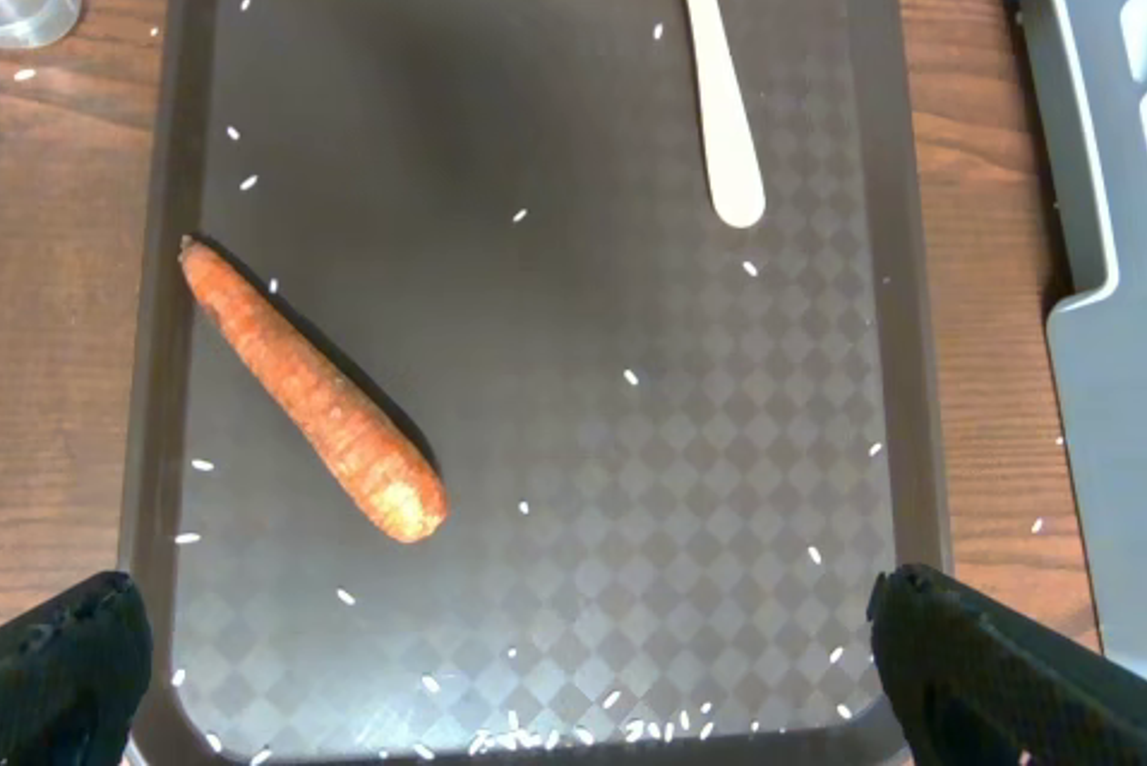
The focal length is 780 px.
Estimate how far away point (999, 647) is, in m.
0.071
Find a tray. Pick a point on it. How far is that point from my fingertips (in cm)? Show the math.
Where the fingertips would meet: at (496, 611), depth ≈ 9.5 cm
Tray: at (433, 49), depth ≈ 30.8 cm
Forward = object depth - fingertip depth = 30.8 - 9.5 = 21.3 cm
Right of the fingertips ≈ -2.7 cm
Down from the fingertips ≈ -14.7 cm
Straight-line distance = sqrt(forward^2 + right^2 + down^2) = sqrt(21.3^2 + (-2.7)^2 + (-14.7)^2) = 26.0 cm
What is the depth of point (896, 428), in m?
0.320
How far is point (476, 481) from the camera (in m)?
0.283
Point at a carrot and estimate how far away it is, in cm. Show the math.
Location: (380, 467)
Edge pixels: (200, 243), (431, 532)
Span in the image = sqrt((431 - 200)^2 + (532 - 243)^2) = 370 px
Real span ≈ 12.8 cm
Depth = focal length * real span / span in the image = 780 * 12.8 / 370 = 27.0 cm
